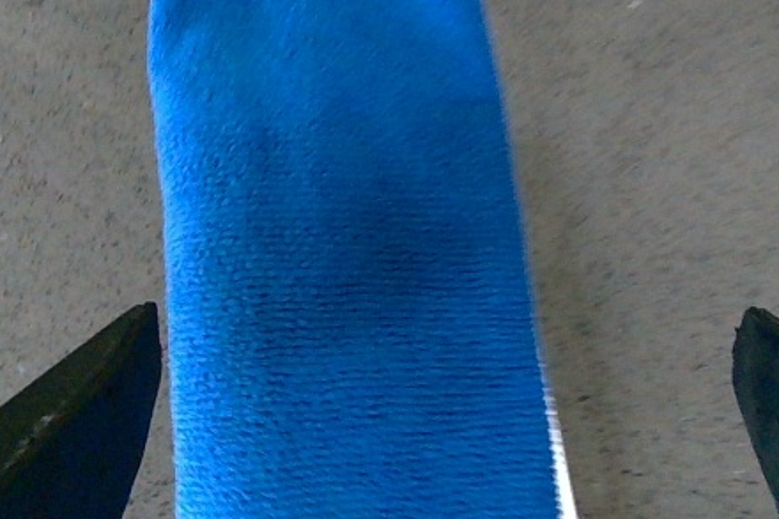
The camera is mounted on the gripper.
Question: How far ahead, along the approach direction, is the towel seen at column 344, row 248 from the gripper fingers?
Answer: about 2.5 inches

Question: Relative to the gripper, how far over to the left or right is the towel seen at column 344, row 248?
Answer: left: 0.6 inches

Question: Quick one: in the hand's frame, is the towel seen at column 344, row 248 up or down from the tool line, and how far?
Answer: down: 1.1 inches

